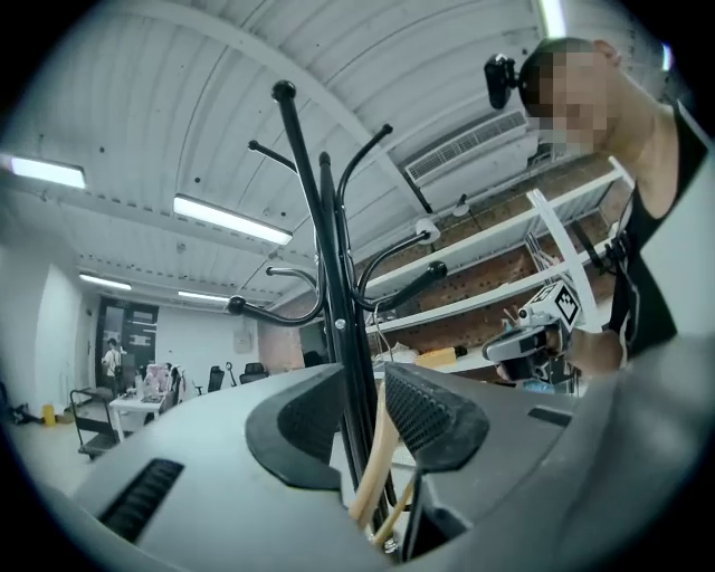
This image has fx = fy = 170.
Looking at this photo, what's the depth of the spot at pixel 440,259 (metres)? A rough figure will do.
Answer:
I'd say 1.32 m.
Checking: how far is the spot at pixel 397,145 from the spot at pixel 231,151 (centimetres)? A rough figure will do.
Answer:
Straight line: 147 cm.
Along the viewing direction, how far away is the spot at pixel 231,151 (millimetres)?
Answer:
1006 mm.
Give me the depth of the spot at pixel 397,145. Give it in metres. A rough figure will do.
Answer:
The depth is 1.30 m.
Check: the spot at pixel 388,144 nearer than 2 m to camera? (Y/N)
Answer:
Y
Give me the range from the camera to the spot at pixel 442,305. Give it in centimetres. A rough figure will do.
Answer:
173 cm.
